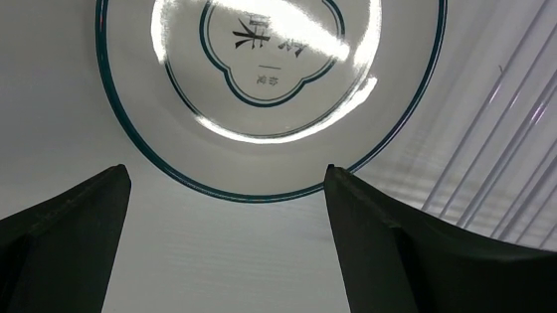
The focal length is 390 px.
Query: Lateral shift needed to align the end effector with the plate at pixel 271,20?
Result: Right: 22 mm
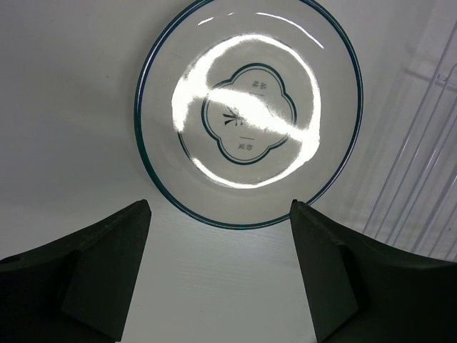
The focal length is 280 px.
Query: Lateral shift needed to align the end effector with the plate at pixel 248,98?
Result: Right: 21 mm
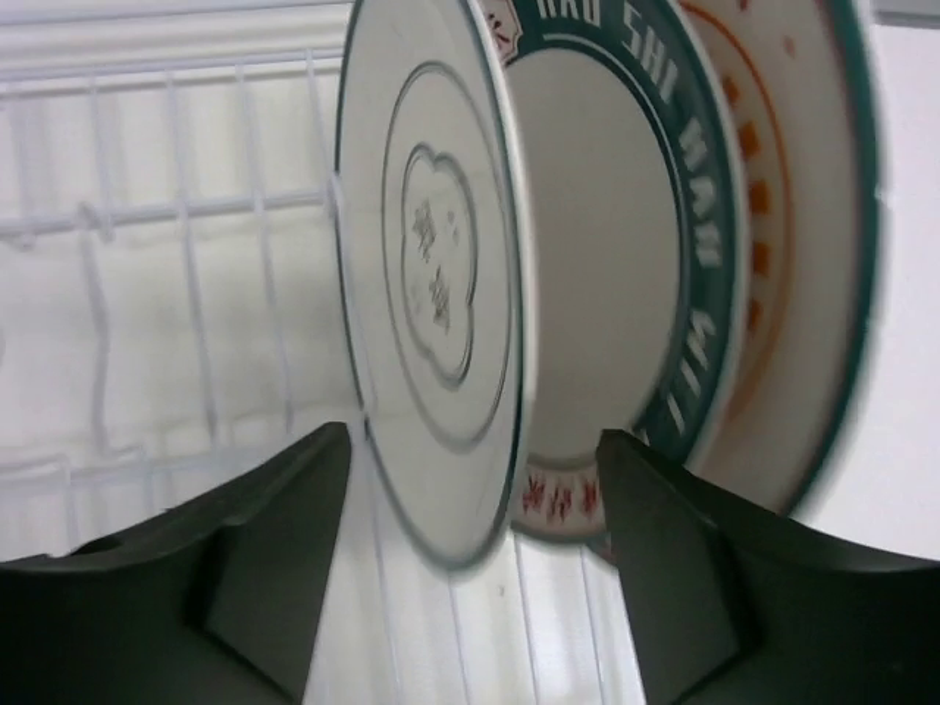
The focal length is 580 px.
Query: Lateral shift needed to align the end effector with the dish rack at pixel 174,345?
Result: Left: 135 mm
